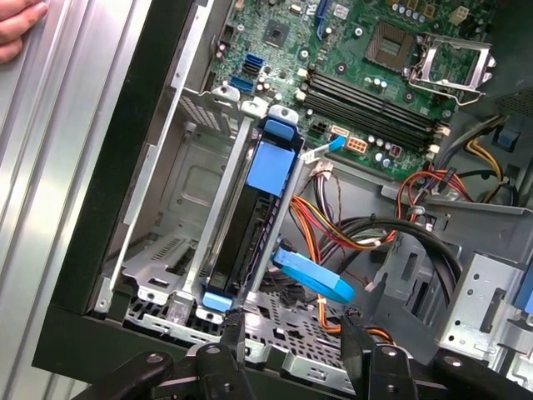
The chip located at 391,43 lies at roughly 33 cm from the camera.
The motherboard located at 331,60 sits 33 cm from the camera.
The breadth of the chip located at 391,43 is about 4 cm.
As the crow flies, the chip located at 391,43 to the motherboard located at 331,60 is 6 cm.
